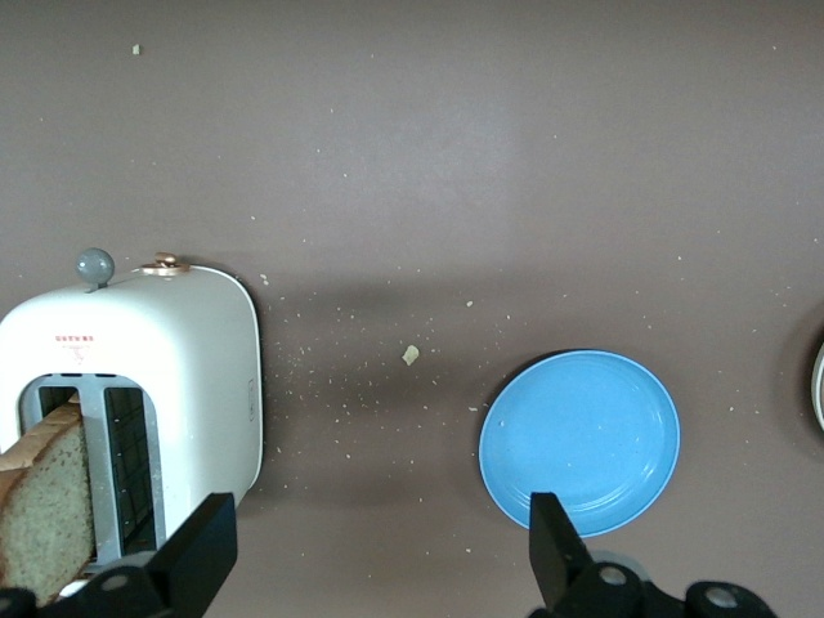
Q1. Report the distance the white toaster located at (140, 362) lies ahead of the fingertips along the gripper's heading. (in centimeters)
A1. Approximately 15 centimeters.

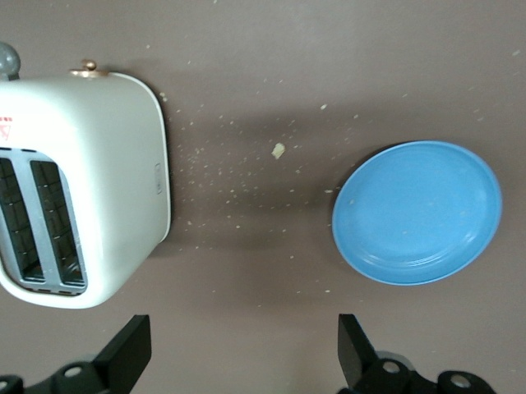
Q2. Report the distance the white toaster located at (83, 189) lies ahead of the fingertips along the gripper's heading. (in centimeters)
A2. Approximately 11 centimeters.

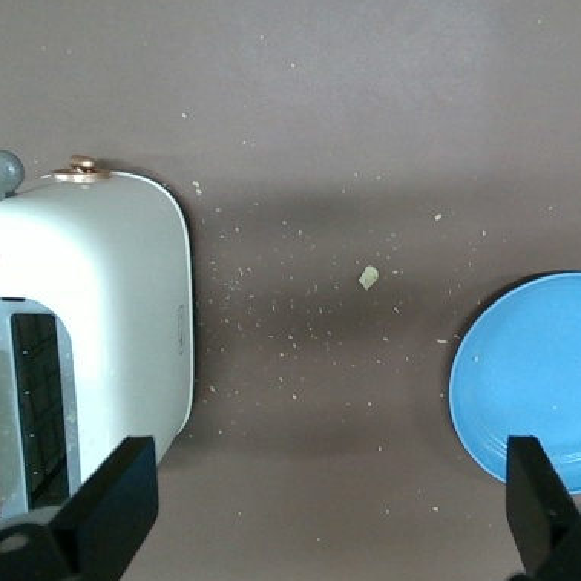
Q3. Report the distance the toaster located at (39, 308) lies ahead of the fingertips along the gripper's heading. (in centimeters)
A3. Approximately 16 centimeters.

